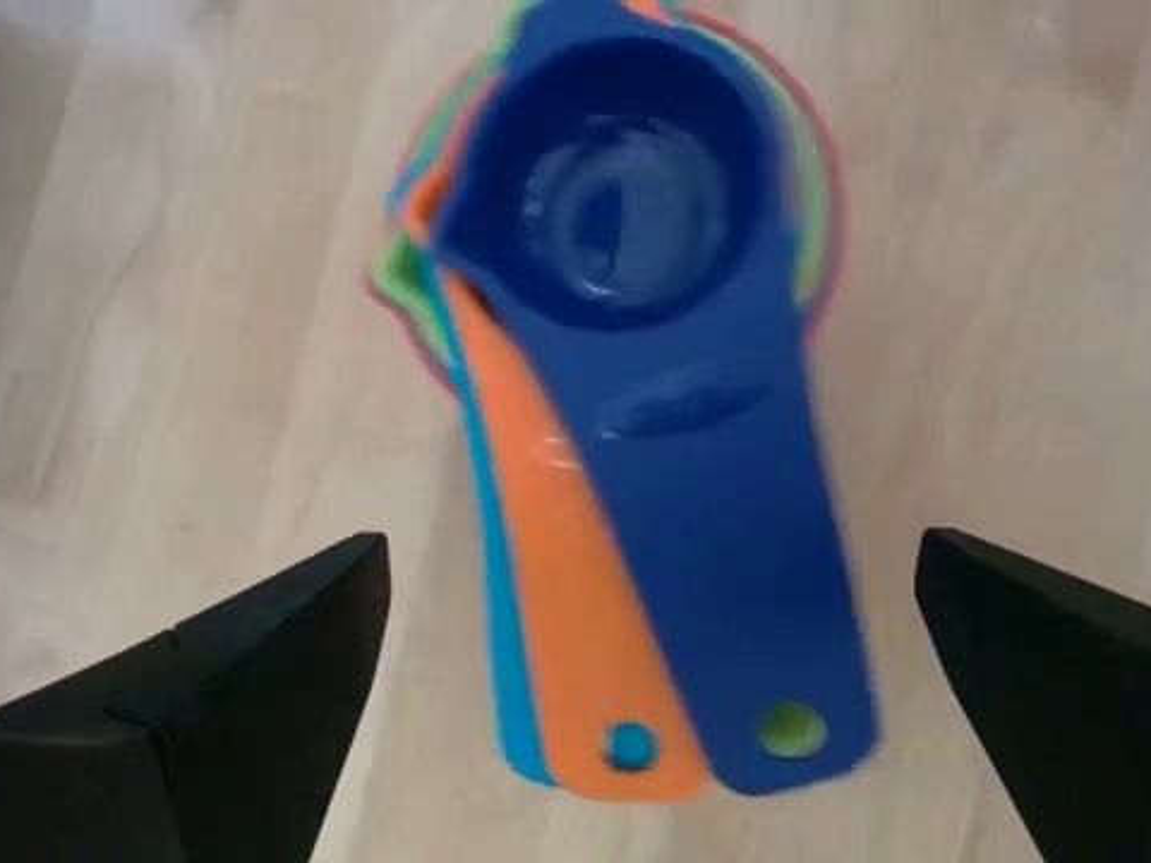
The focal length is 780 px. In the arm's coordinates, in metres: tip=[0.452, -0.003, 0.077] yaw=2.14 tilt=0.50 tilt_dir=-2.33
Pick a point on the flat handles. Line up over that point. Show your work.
Flat handles: pixel (655, 602)
Spot straight below the gripper: (663, 572)
Offset right in the image ≈ -0.001 m
Offset up in the image ≈ -0.005 m
Image right, in the arm's axes = (cos(yaw), sin(yaw)) = (cos(2.14), sin(2.14)) = (-0.539, 0.842)
Image up, in the arm's axes = (-sin(yaw), cos(yaw)) = (-0.842, -0.539)
Move = offset right × image right + offset up × image up = -0.001 × (-0.539, 0.842) + (-0.005) × (-0.842, -0.539) = (0.005, 0.002) m
Goal = tip + move = (0.452, -0.003) + (0.005, 0.002) = (0.457, -0.001) m
Distance to move = √(0.005² + 0.002²) = 0.005 m
Lined up before the move (within 0.02 m)? 0.005 < 0.02, so yes
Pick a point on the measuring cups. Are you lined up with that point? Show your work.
Measuring cups: pixel (619, 216)
Spot straight below the gripper: (663, 572)
Offset right in the image ≈ -0.006 m
Offset up in the image ≈ 0.059 m
Image right, in the arm's axes = (cos(yaw), sin(yaw)) = (cos(2.14), sin(2.14)) = (-0.539, 0.842)
Image up, in the arm's axes = (-sin(yaw), cos(yaw)) = (-0.842, -0.539)
Move = offset right × image right + offset up × image up = -0.006 × (-0.539, 0.842) + 0.059 × (-0.842, -0.539) = (-0.046, -0.037) m
Goal = tip + move = (0.452, -0.003) + (-0.046, -0.037) = (0.406, -0.040) m
Distance to move = √((-0.046)² + (-0.037)²) = 0.059 m
Lined up (within 0.02 m)? 0.059 ≥ 0.02, so no
